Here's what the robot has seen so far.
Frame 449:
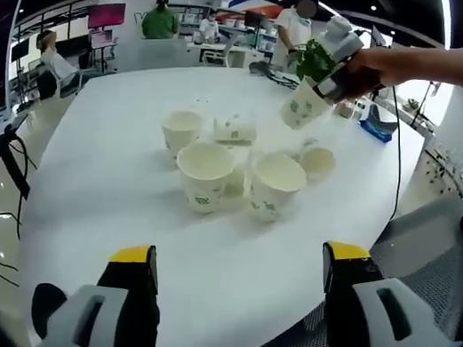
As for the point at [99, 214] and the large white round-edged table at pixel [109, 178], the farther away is the large white round-edged table at pixel [109, 178].
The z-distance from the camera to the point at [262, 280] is 8.1 inches.
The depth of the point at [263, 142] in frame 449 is 17.5 inches.
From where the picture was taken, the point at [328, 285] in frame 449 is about 2.9 inches away.
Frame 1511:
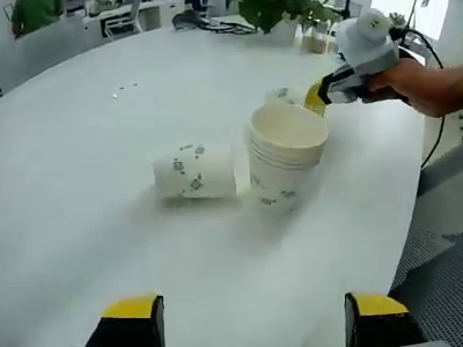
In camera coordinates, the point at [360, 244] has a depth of 9.5 inches.
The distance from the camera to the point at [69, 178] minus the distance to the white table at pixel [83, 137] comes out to -2.7 inches.
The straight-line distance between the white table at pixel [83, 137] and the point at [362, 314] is 17.5 inches.
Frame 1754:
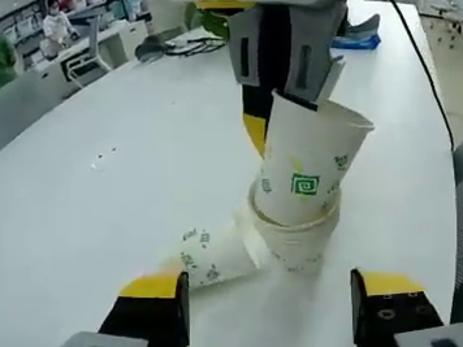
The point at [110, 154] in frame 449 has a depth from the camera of 13.0 inches.
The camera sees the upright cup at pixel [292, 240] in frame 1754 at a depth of 8.0 inches.
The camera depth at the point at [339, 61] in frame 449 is 9.2 inches.
